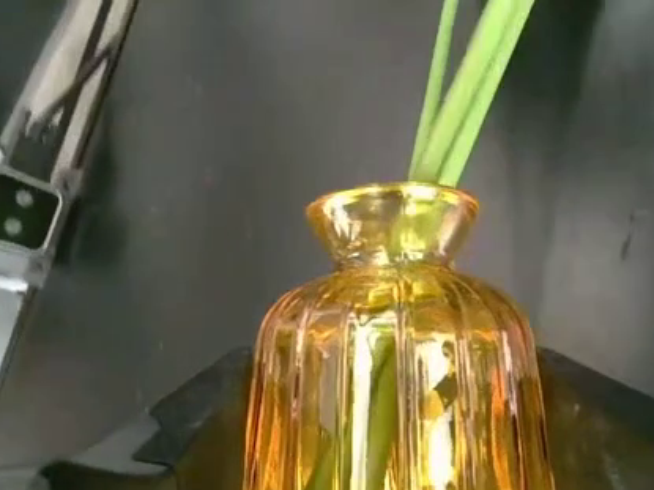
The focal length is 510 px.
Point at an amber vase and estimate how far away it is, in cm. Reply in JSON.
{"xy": [401, 475], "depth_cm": 7.1}
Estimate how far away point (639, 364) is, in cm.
17.4
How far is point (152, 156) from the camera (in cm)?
30.5
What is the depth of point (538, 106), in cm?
21.1
